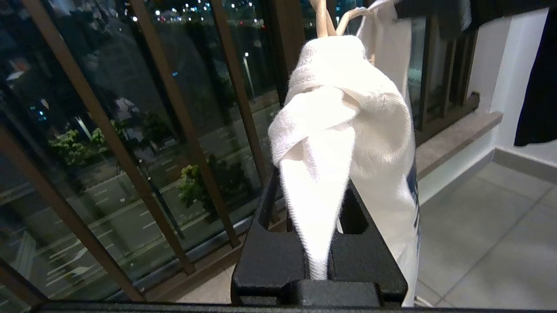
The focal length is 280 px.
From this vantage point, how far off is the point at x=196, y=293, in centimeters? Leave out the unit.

71.9

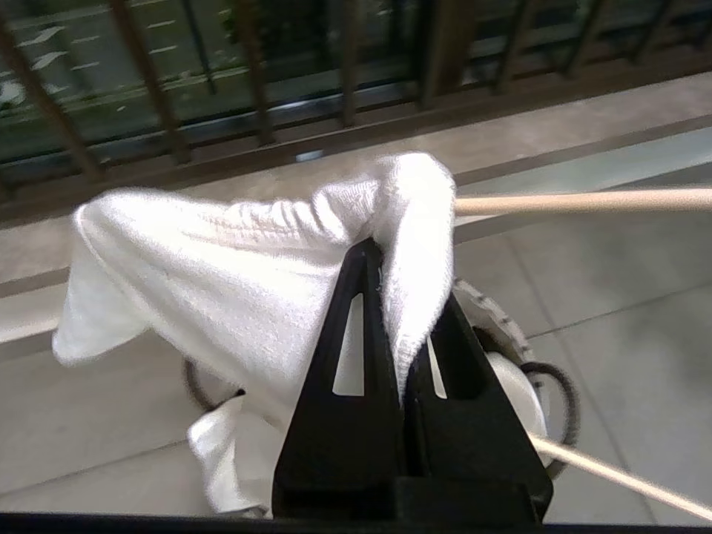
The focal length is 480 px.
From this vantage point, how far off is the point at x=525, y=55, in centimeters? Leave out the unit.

78.9

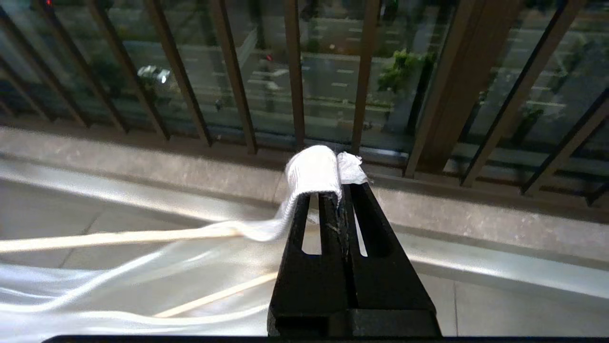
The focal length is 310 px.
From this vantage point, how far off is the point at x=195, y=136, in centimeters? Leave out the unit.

82.2

